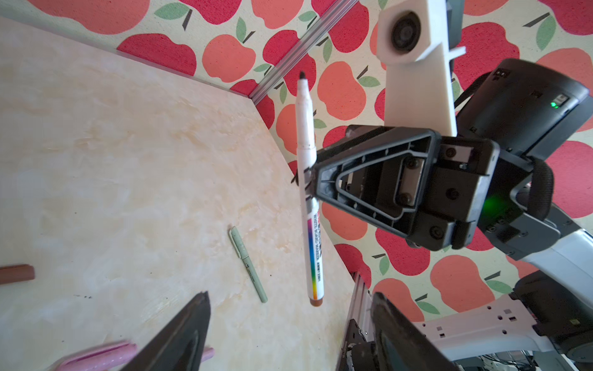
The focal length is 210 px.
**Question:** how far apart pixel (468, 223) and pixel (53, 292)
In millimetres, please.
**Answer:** 342 millimetres.

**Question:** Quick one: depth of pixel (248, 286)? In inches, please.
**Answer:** 14.5 inches.

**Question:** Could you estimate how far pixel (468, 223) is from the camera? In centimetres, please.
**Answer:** 12.9 centimetres.

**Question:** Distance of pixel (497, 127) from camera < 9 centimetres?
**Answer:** Nope.

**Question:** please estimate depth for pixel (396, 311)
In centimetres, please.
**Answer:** 8.0 centimetres.

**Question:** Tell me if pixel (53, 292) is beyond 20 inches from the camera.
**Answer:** Nope.

